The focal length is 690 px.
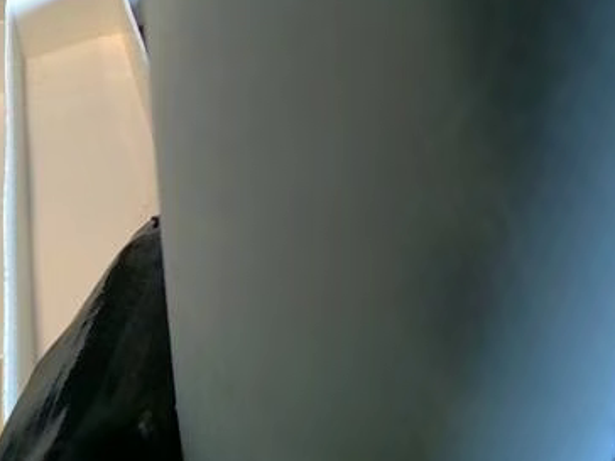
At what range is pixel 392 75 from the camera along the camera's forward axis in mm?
42

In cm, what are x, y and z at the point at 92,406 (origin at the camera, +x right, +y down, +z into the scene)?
(-1.8, 1.5, 5.9)

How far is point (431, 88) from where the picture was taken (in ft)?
0.139

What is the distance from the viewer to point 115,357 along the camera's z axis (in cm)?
6.3

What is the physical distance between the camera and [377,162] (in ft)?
0.150

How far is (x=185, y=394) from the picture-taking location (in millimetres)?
60

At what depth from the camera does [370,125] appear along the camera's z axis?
45 mm

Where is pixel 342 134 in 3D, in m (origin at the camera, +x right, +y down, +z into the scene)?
(0.002, -0.007, 0.045)

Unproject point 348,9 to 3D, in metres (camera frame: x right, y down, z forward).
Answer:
(0.003, -0.014, 0.041)

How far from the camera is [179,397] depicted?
2.38 inches

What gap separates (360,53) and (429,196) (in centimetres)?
1.1

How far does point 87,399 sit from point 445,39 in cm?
4.2

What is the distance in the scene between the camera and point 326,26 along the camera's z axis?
1.66 inches

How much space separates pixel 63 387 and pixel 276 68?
0.035m

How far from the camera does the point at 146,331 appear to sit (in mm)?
65
